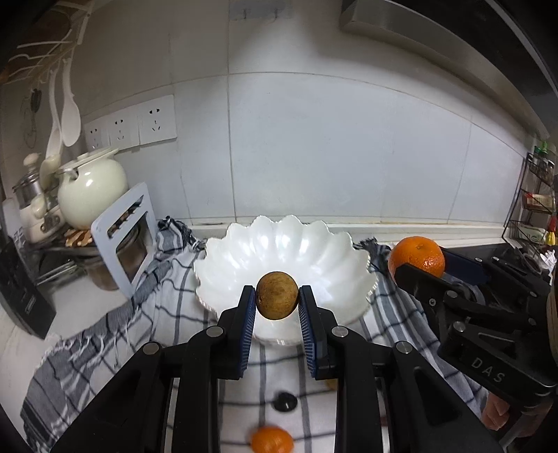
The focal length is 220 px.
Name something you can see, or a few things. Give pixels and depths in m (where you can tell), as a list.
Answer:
- small round brown fruit (277, 295): 0.111 m
- white scalloped bowl (314, 254): 0.423 m
- grey-blue stand (129, 237): 0.342 m
- checked cloth (115, 335): 0.253 m
- spice rack (537, 206)
- cream teapot (91, 190)

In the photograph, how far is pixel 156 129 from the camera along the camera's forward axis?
33.6cm

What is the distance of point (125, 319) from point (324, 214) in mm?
451

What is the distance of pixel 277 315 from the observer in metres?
0.114

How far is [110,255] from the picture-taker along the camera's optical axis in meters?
0.263

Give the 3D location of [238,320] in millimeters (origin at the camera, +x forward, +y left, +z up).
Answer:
(88, 17, -37)

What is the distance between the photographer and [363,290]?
0.301 meters

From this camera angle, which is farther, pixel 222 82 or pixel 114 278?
pixel 222 82

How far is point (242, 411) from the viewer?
19.2 centimetres

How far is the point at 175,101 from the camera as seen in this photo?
31.4 cm

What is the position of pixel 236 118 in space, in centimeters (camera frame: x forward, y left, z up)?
(34.7, 7.4, 21.7)

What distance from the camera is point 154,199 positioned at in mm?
425

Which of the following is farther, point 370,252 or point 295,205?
point 295,205

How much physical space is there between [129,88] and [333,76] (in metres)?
0.404

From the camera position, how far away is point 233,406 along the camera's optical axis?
0.197 meters

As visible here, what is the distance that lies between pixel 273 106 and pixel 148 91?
0.255 metres

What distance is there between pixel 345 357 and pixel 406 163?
0.474 meters

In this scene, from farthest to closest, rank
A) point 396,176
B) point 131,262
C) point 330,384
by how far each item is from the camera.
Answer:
point 396,176
point 131,262
point 330,384
